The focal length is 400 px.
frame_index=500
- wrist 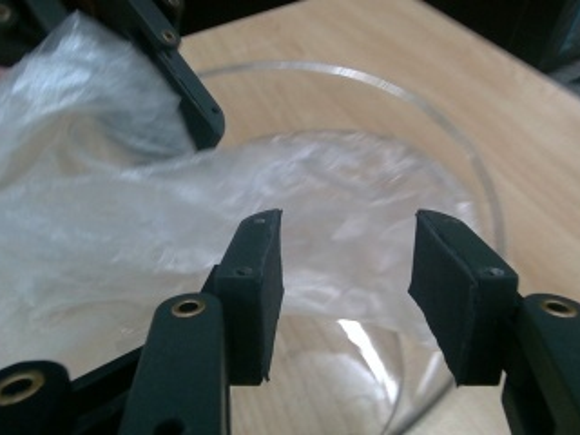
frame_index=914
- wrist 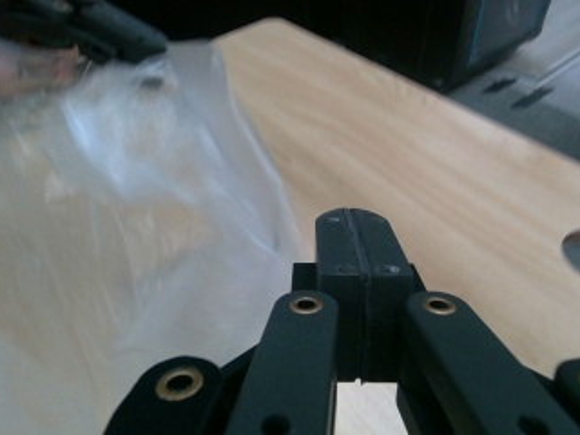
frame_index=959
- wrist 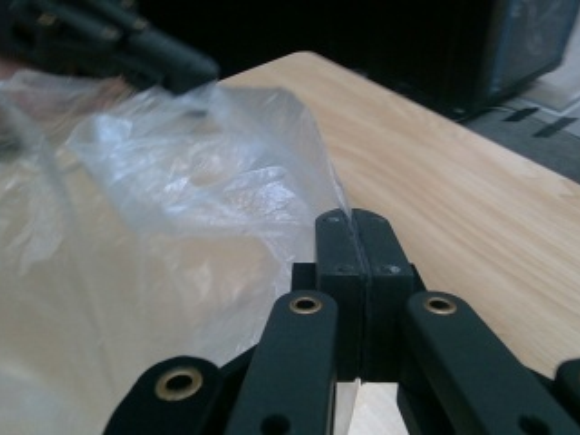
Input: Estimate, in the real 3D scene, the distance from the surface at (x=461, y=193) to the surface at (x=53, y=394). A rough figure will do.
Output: 37 cm
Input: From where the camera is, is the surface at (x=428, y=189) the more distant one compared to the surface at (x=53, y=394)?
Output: yes
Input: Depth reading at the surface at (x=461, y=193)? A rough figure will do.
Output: 36 cm
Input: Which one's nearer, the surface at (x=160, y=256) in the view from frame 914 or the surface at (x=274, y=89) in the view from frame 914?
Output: the surface at (x=160, y=256) in the view from frame 914
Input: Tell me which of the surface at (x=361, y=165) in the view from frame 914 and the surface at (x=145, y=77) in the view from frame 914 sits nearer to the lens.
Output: the surface at (x=145, y=77) in the view from frame 914
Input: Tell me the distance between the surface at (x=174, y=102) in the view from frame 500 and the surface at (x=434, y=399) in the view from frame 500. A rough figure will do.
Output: 21 cm
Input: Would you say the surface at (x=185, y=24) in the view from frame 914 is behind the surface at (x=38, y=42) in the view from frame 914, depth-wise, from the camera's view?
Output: yes
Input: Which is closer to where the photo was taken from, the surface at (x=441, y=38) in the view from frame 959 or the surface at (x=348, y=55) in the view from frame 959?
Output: the surface at (x=441, y=38) in the view from frame 959
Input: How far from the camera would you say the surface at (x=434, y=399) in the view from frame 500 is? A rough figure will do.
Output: 23 cm
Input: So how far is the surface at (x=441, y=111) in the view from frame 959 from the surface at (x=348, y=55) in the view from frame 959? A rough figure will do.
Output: 42 cm
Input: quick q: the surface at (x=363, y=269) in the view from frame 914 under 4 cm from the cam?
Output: no
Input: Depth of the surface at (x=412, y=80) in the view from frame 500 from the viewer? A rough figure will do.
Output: 42 cm
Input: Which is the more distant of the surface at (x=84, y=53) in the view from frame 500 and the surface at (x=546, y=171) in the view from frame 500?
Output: the surface at (x=546, y=171) in the view from frame 500
